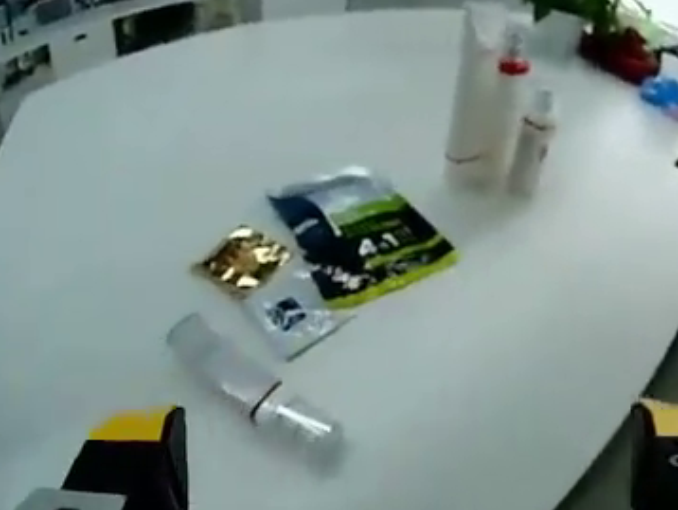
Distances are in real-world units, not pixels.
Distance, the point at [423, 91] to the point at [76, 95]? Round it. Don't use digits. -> Twenty-eight inches
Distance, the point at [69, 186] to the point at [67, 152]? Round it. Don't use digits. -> Four inches
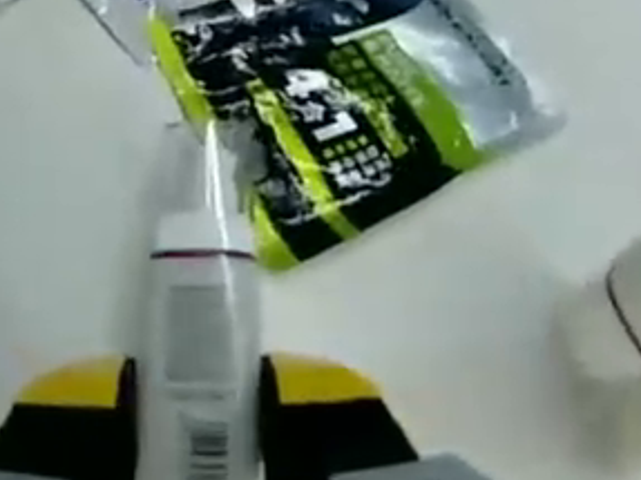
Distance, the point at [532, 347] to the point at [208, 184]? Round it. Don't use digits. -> Five inches
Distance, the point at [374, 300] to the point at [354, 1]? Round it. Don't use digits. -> Five inches
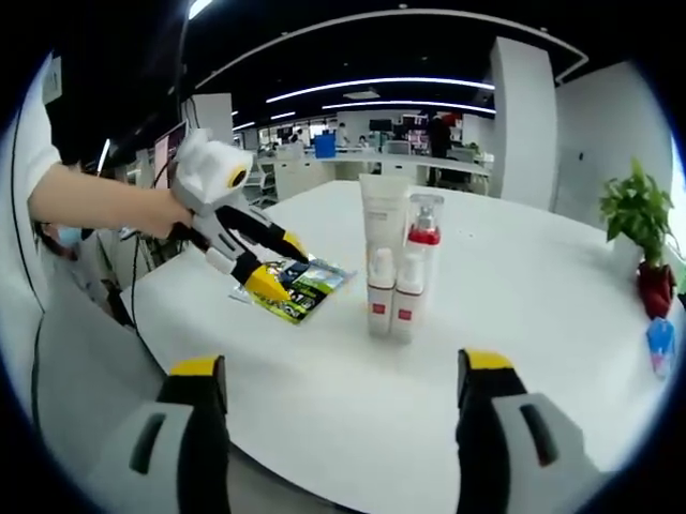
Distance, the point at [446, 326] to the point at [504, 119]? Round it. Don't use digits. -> One hundred seven inches
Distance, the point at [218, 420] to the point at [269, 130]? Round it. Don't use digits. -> Two hundred thirty-four inches
